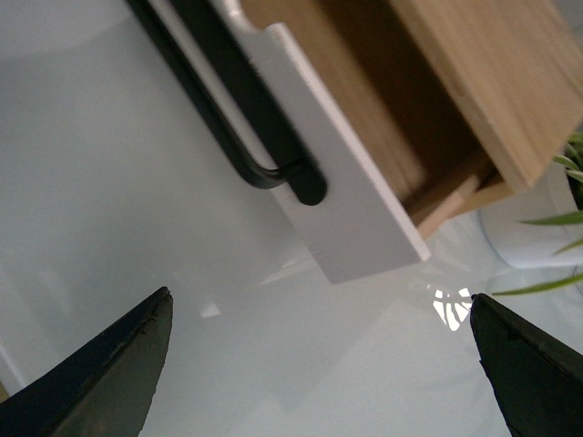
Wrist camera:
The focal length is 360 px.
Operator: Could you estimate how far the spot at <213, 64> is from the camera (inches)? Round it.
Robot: 8
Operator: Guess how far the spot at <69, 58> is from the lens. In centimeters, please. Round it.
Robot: 31
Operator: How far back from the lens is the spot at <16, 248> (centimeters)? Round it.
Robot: 26
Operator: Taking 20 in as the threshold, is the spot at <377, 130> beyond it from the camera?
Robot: No
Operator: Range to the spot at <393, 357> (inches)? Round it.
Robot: 16
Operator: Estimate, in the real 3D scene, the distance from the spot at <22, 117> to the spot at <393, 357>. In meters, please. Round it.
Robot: 0.42
